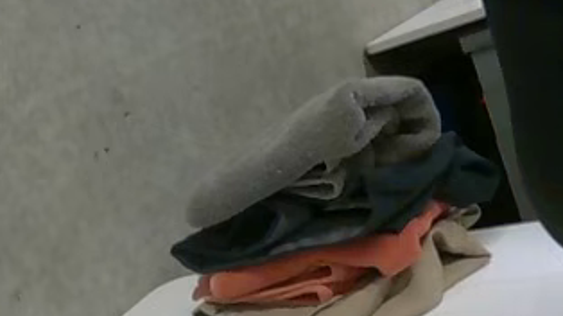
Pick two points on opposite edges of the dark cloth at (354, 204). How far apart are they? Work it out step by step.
True span ≈ 31.2 cm
Edges: (183, 263), (486, 160)
Apparent span = √((486 - 183)² + (263 - 160)²) = 320 px
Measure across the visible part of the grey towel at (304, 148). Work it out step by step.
True span ≈ 23.5 cm
Edges: (194, 192), (431, 99)
Apparent span = √((431 - 194)² + (192 - 99)²) = 255 px
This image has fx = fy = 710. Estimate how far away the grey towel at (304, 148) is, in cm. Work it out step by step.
Depth = focal length · true span / apparent span = 710 · 23.5 / 255 = 65.4 cm
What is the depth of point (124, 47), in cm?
106.5
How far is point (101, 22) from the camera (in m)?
1.036
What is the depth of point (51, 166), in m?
0.908
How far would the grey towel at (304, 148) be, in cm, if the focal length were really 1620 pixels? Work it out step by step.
Depth = focal length · true span / apparent span = 1620 · 23.5 / 255 = 149.3 cm
